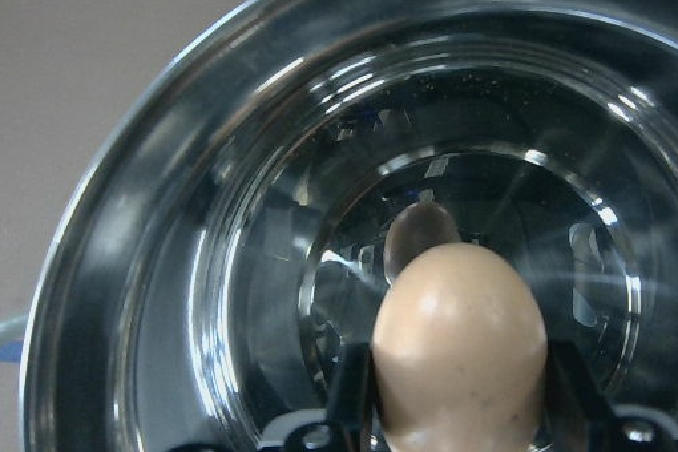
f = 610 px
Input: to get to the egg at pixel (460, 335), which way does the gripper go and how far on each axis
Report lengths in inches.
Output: 0.0 inches right, 0.5 inches up and 0.2 inches back
